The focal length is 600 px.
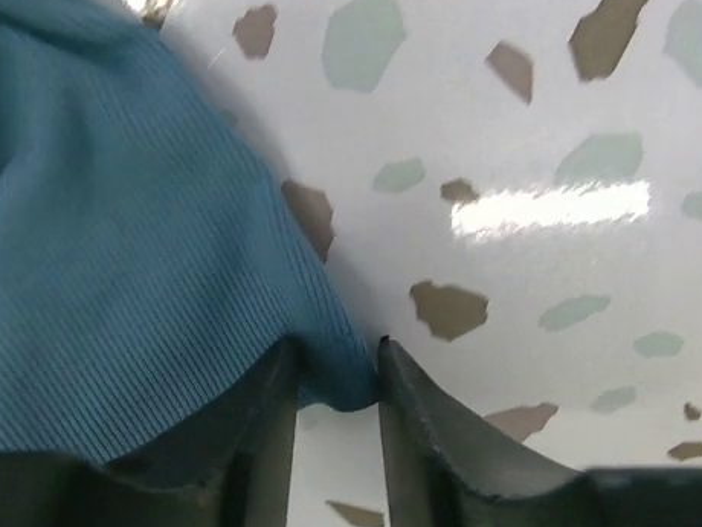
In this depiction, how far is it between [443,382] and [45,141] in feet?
0.35

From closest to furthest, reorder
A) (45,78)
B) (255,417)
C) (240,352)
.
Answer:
(255,417)
(45,78)
(240,352)

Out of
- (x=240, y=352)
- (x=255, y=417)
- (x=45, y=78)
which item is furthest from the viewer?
(x=240, y=352)

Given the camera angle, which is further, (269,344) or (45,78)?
(269,344)

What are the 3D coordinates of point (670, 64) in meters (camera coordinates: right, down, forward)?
(0.066, -0.041, 0.126)

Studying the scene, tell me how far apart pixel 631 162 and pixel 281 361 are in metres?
0.09

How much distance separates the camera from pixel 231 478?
0.07 metres

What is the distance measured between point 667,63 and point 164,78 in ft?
0.34

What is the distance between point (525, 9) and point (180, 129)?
0.07 m

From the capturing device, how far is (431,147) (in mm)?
133

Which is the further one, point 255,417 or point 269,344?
point 269,344

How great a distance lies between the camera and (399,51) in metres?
0.13

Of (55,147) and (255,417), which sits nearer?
(255,417)

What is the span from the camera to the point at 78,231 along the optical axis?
0.13 metres

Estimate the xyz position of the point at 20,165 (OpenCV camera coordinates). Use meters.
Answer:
(-0.068, -0.020, 0.123)

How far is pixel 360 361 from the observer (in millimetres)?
146

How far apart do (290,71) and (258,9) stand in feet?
0.04

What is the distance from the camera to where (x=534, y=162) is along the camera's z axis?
0.13 metres

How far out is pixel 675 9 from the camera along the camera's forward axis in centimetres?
12.2

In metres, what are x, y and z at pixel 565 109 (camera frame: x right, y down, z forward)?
(0.046, -0.033, 0.129)

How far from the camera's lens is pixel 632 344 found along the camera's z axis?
14.9 centimetres

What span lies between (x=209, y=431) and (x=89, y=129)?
0.07m

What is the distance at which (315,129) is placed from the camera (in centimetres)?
13.3
